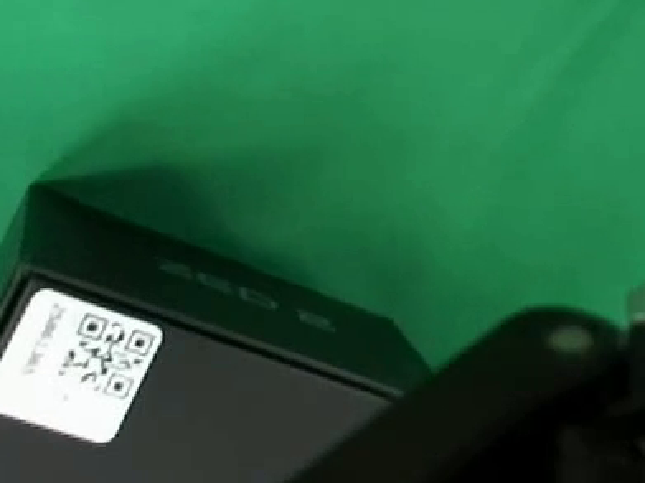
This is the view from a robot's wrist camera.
Point (329,407) — depth? Measure in centimeters.
=> 27.2
depth from camera for point (170,106)
Measure in centimeters.
=> 32.7
How far into the scene is point (2,37), counting from the camera? Measure in centimeters.
=> 31.5
In this picture, how far from the camera is point (589,470)? Measure in centimeters.
=> 11.9
What's the distance from my viewpoint to point (299,276)? Measure in centimeters.
=> 34.5
Depth estimate for point (400,304), please. Measure in centimeters.
=> 35.3
How far is point (451,106) away from point (400,304)? Measure in centimeters.
=> 5.8
Tell me the distance from the viewpoint to point (451,106). Measure in centimeters.
=> 34.3
